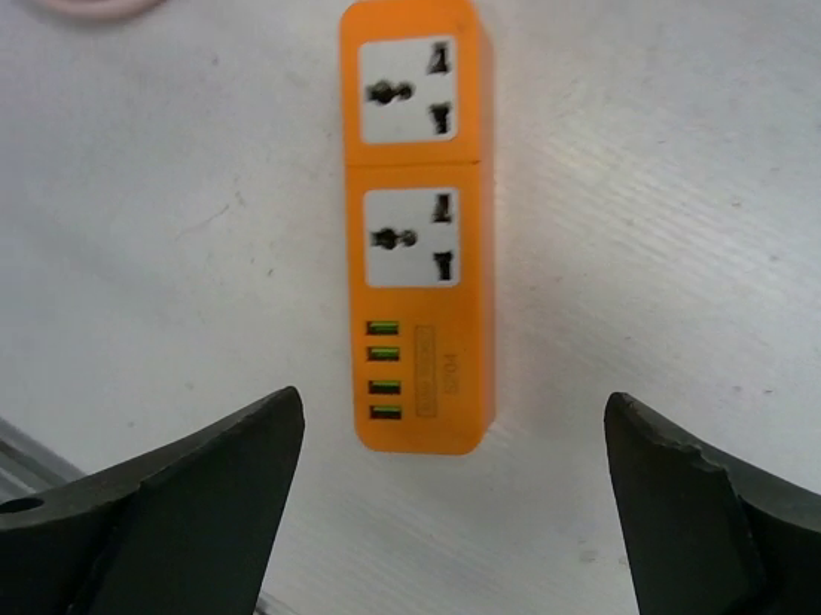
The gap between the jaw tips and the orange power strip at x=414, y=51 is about 12.4 cm.
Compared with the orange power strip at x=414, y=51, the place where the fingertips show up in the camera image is lower.
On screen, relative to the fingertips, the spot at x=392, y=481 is lower.
